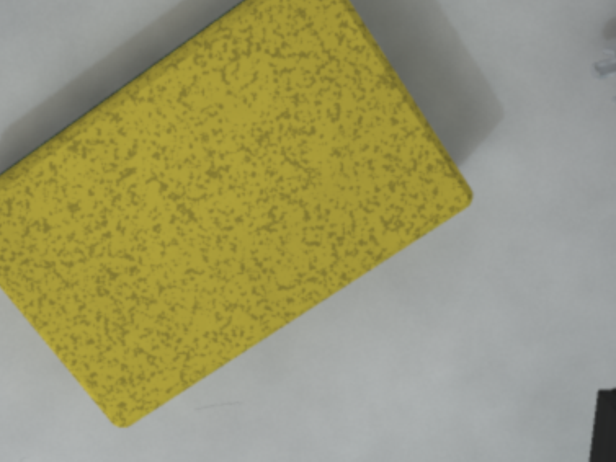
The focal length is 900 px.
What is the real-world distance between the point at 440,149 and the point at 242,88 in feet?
0.169

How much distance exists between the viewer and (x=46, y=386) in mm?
264

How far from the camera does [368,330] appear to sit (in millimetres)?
269

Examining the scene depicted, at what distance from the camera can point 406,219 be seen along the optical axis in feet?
0.761

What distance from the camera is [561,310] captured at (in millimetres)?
273

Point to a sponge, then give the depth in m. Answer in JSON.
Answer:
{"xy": [214, 196], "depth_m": 0.225}

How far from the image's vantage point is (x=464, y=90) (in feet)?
0.823

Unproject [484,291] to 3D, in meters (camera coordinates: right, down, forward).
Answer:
(0.051, 0.017, 0.269)

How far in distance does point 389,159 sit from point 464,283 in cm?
5.8

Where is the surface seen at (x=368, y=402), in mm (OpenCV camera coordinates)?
(18, 52, 276)

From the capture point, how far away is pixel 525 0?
245 millimetres

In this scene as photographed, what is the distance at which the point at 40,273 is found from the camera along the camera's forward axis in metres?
0.226

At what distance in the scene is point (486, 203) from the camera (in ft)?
0.856
